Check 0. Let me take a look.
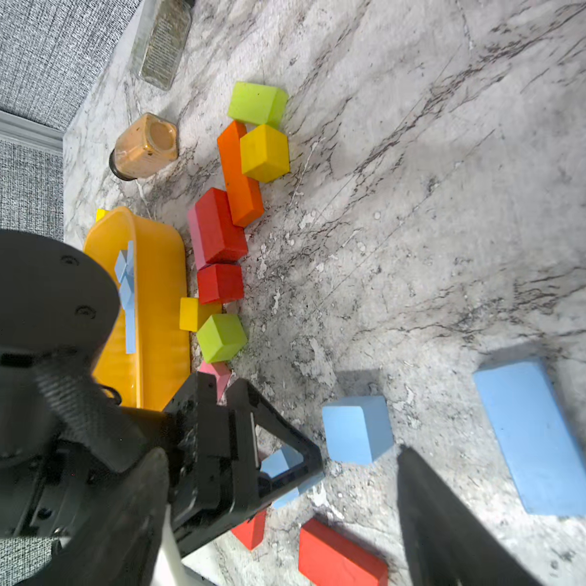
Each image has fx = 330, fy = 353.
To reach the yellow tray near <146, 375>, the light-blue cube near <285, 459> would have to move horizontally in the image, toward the left.
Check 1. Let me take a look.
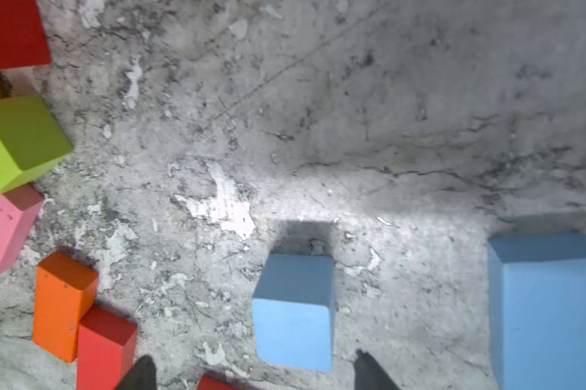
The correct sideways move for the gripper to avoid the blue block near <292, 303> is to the left.
